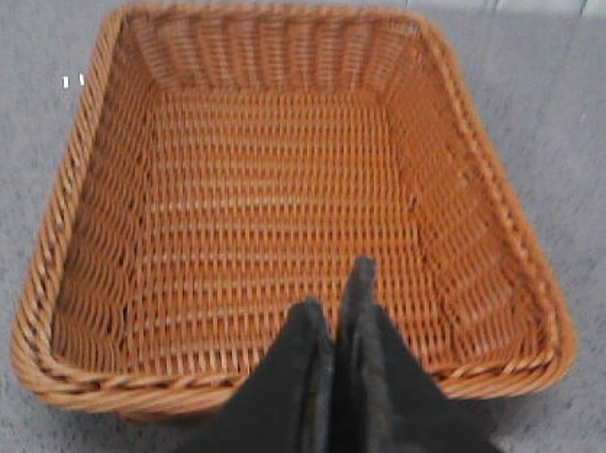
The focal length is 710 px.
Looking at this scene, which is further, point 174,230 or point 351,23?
point 351,23

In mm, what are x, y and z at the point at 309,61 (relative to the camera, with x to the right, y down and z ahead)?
(5, -127, 539)

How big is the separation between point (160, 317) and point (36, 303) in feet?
0.249

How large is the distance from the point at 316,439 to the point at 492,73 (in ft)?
1.901

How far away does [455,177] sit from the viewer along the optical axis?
1.393 ft

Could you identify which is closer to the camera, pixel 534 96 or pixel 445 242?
pixel 445 242

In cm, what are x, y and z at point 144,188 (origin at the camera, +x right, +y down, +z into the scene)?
(-9.8, -2.4, 44.6)

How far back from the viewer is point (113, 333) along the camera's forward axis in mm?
361

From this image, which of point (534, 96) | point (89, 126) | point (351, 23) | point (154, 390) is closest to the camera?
point (154, 390)

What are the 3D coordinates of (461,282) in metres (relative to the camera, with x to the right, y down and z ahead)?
(0.087, 0.031, 0.387)

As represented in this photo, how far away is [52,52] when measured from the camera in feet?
1.905

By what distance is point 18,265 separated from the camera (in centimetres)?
41.4

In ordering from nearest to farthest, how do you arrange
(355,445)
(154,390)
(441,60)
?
(355,445)
(154,390)
(441,60)

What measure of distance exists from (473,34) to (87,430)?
0.505m

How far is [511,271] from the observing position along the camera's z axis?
0.359m

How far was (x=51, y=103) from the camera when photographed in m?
0.529

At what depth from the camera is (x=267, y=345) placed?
36.3 cm

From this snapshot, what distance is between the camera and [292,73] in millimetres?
542

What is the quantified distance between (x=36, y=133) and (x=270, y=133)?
16.0cm

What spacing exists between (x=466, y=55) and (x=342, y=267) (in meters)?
0.316

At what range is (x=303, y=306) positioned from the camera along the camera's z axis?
0.379 ft

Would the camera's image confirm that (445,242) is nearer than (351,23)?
Yes

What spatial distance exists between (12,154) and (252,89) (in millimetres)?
174
